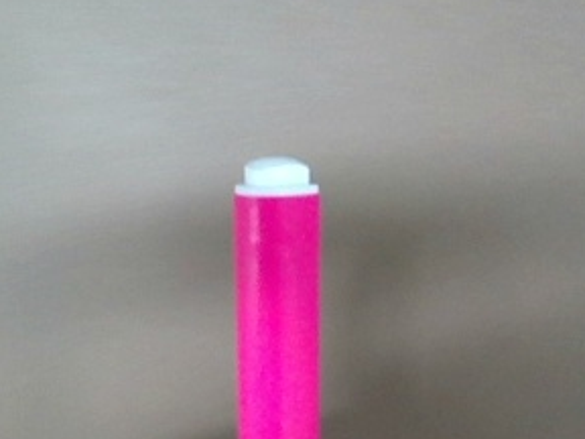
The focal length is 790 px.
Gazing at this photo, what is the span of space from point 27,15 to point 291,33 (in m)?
0.069

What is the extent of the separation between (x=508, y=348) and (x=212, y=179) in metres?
0.098

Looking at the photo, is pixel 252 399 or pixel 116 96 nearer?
pixel 252 399

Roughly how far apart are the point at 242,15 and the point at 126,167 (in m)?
0.051

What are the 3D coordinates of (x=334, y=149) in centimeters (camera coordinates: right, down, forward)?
(1.2, -1.9, 21.7)

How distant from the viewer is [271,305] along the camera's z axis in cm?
14.0

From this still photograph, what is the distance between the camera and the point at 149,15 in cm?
21.1

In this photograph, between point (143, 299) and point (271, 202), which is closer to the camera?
point (271, 202)

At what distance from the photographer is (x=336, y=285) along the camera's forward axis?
22.3 centimetres

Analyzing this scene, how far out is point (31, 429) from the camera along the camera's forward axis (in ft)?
0.736

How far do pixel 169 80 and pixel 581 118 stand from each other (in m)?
0.114

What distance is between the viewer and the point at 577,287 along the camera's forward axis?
22.4 centimetres

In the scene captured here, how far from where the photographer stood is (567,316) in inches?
8.86

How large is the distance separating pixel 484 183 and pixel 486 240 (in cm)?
1.6

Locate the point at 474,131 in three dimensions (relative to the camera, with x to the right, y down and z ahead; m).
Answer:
(0.050, -0.024, 0.218)

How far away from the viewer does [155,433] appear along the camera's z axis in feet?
0.743

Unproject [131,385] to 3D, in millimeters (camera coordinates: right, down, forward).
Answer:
(-46, 47, 224)

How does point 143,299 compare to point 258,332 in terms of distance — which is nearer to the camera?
point 258,332

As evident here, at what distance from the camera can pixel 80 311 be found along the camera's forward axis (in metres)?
0.220

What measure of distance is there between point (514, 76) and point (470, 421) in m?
0.100

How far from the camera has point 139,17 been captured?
211 millimetres
